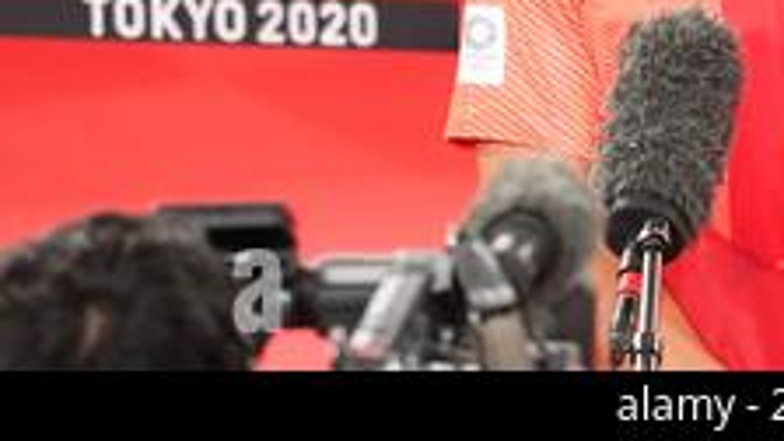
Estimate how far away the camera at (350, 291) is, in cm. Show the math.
Edges: (160, 209), (590, 363)
Physical span across the line of sight ~ 31.5 cm
Apparent span = sqrt((590 - 160)**2 + (363 - 209)**2) = 457 px
Focal length ~ 8260 px
Distance from the camera = focal length * physical span / apparent span = 8260 * 31.5 / 457 = 569.3 cm
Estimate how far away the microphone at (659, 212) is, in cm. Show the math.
Edges: (693, 8), (622, 368)
Physical span across the line of sight ~ 30.0 cm
Apparent span = sqrt((693 - 622)**2 + (368 - 8)**2) = 367 px
Distance from the camera = focal length * physical span / apparent span = 8260 * 30.0 / 367 = 675.2 cm
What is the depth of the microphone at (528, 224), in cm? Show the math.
Edges: (488, 178), (590, 268)
Physical span across the line of sight ~ 9.6 cm
Apparent span = sqrt((590 - 488)**2 + (268 - 178)**2) = 136 px
Distance from the camera = focal length * physical span / apparent span = 8260 * 9.6 / 136 = 583.1 cm
